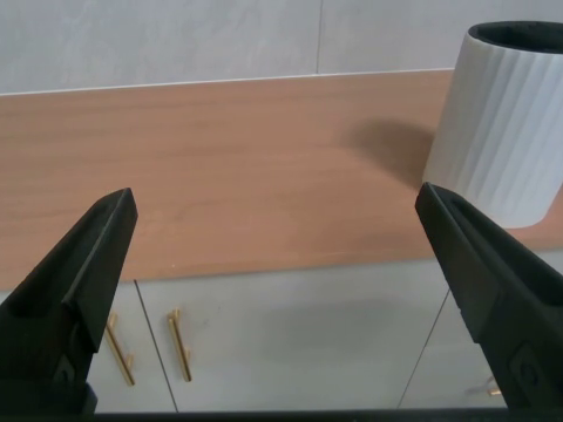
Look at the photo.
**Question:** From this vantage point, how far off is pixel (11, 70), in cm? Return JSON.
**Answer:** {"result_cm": 78.9}

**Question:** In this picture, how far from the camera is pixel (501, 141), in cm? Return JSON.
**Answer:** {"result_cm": 42.4}

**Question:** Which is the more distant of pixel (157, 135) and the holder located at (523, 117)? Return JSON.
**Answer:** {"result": "pixel (157, 135)"}

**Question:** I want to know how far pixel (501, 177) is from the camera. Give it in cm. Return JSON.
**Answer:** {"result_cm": 44.4}

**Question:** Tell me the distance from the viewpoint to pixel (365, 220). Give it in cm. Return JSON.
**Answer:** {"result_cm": 47.7}

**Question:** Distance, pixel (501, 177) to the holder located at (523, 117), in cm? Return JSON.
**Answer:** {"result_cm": 7.0}

